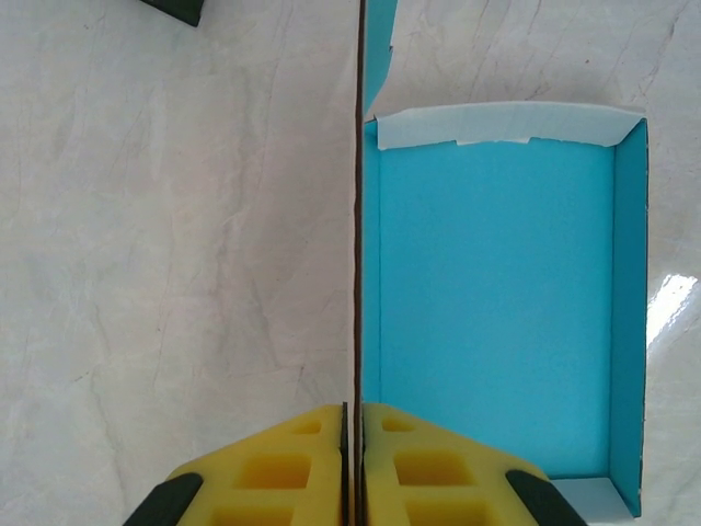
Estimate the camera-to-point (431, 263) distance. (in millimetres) 248 millimeters.
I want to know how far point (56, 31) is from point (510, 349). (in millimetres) 375 millimeters.
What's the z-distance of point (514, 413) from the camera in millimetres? 249 millimeters.
